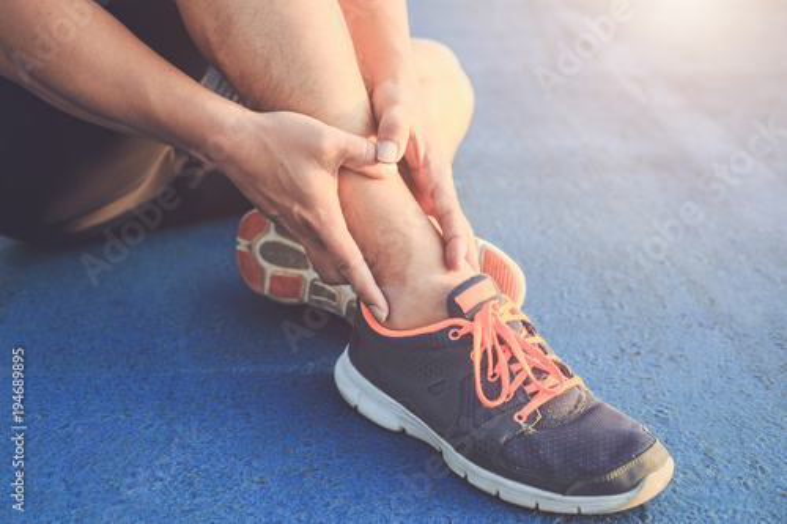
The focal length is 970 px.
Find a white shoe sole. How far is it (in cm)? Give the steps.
Position in the image: (469, 469)
Endpoints: (334, 378), (639, 504)
Apparent size = √((639 - 334)² + (504 - 378)²) = 330 px
Actual size ≈ 25.6 cm
Depth = focal length · actual size / apparent size = 970 · 25.6 / 330 = 75.2 cm
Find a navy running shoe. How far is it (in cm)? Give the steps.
Position in the image: (501, 408)
Endpoints: (353, 329), (658, 490)
Apparent size = √((658 - 353)² + (490 - 329)²) = 345 px
Actual size ≈ 25.9 cm
Depth = focal length · actual size / apparent size = 970 · 25.9 / 345 = 72.8 cm
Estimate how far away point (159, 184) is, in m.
1.005
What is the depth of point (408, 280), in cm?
76.0
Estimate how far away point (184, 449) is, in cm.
74.9
